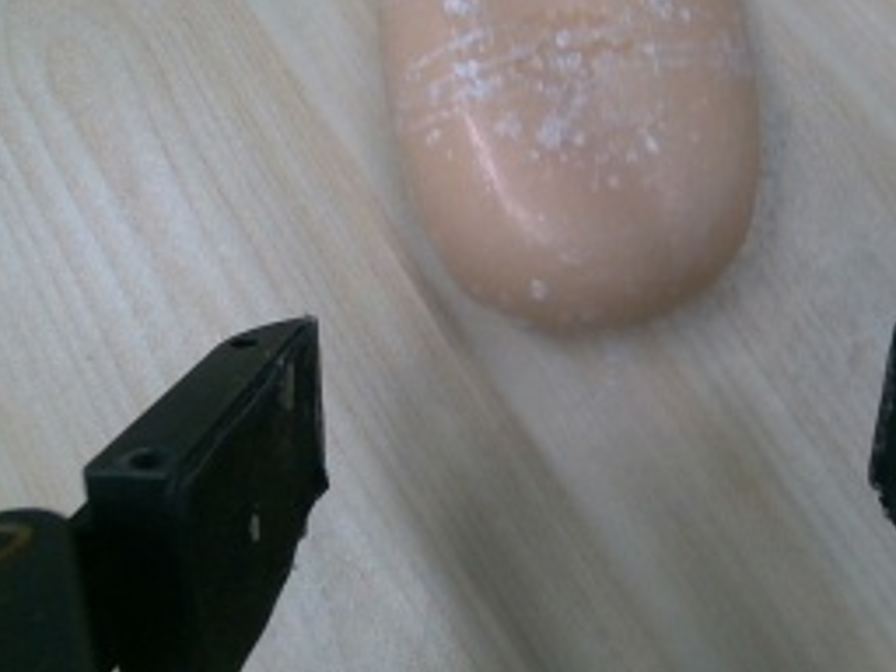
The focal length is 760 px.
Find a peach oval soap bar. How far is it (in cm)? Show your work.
Pixel: (572, 85)
Opposite edges: (395, 112), (754, 88)
Span in the image = √((754 - 395)² + (112 - 88)²) = 360 px
Real span ≈ 5.5 cm
Depth = focal length · real span / span in the image = 760 · 5.5 / 360 = 11.6 cm
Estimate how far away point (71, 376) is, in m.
0.135
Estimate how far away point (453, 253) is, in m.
0.116
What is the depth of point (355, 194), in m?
0.138
